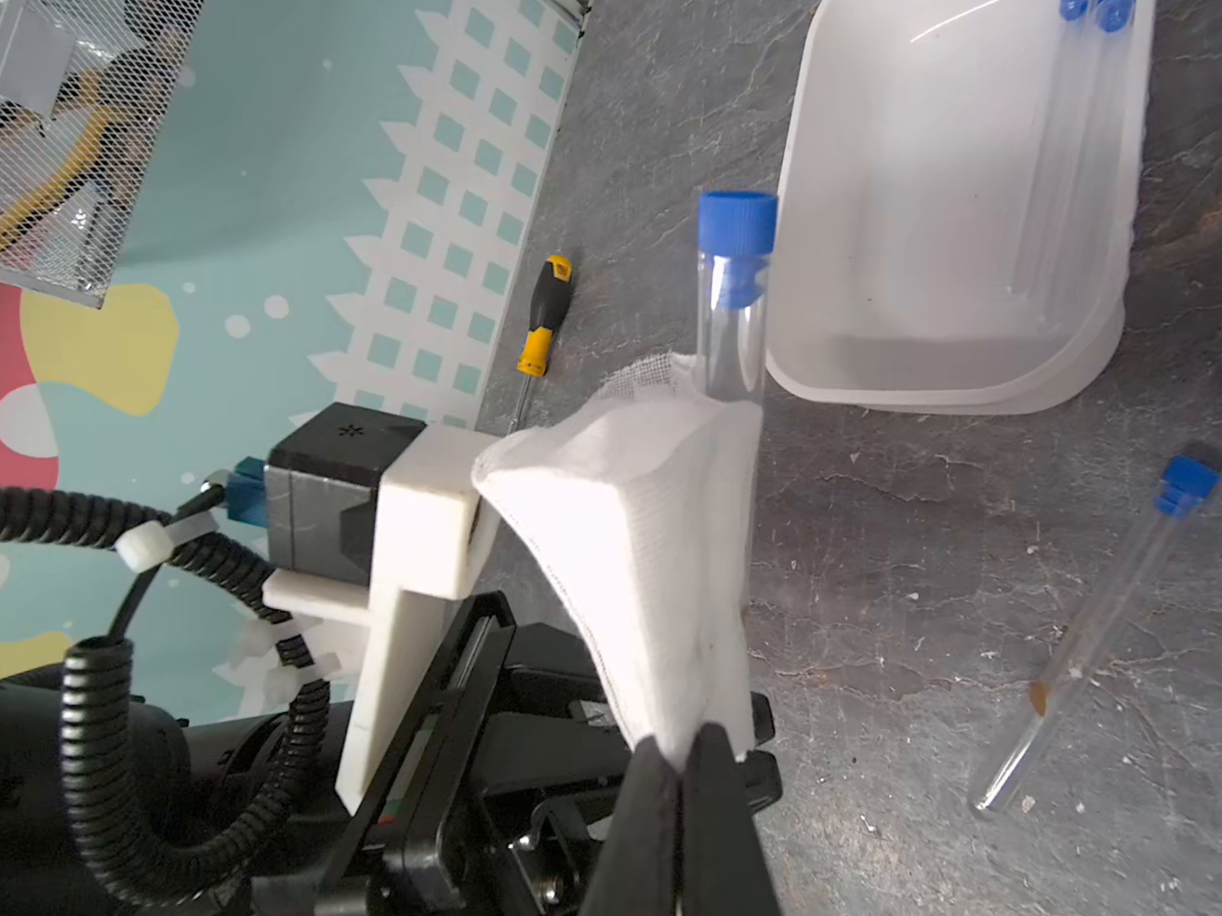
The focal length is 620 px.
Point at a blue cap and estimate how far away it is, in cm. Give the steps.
Position in the image: (739, 215)
Edge pixels: (698, 224), (776, 224)
Apparent span = 776 - 698 = 78 px
Actual span ≈ 1.5 cm
Distance = focal length × actual span / apparent span = 620 × 1.5 / 78 = 11.9 cm
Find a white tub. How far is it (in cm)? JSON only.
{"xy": [901, 326], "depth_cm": 34.8}
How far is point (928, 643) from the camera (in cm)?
30.2
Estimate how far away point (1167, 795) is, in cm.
23.1
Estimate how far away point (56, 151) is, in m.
0.397
